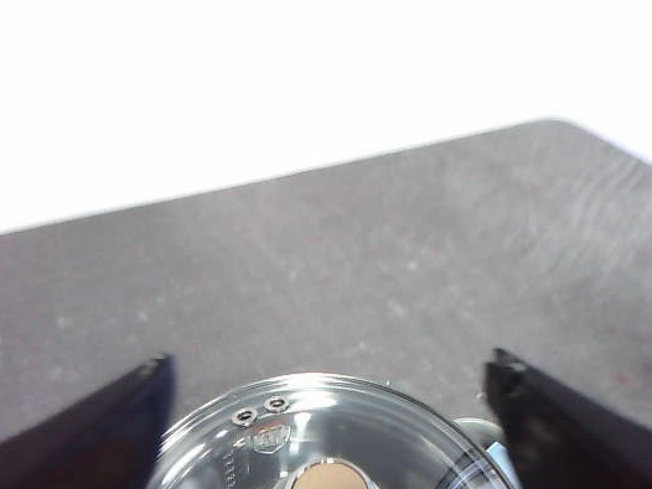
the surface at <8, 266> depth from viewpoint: 68.1 centimetres.
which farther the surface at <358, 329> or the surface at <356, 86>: The surface at <356, 86>.
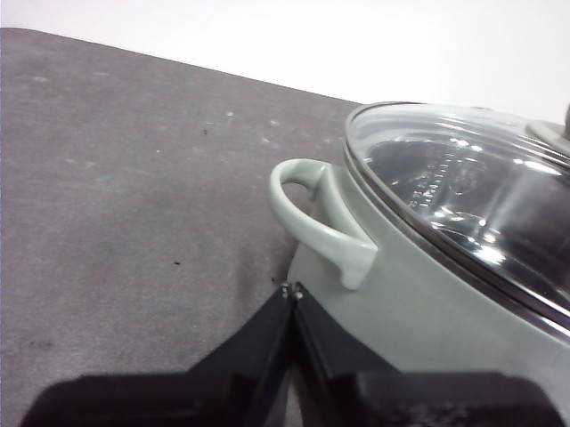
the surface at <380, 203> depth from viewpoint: 16.6 centimetres.
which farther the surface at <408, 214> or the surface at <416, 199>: The surface at <416, 199>.
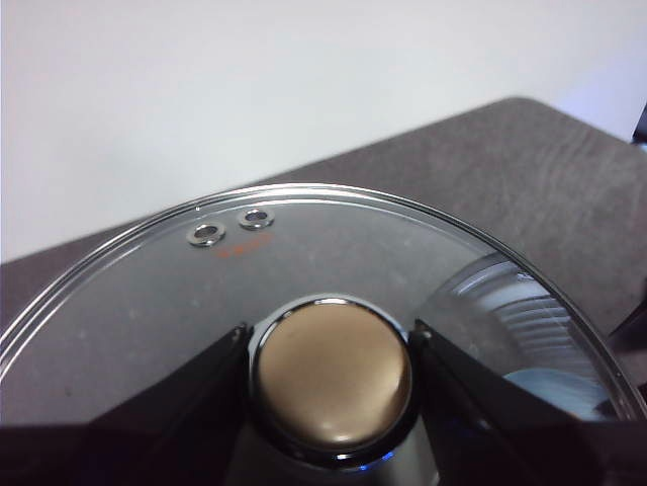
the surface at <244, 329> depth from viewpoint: 12.4 centimetres.
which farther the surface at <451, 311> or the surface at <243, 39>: The surface at <243, 39>.
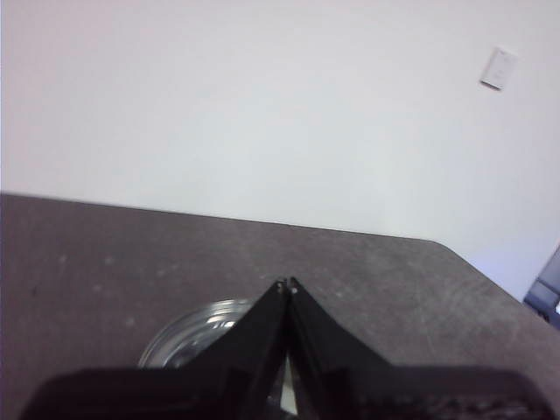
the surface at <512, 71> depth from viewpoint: 105.5 centimetres.
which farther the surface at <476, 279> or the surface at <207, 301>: The surface at <476, 279>.
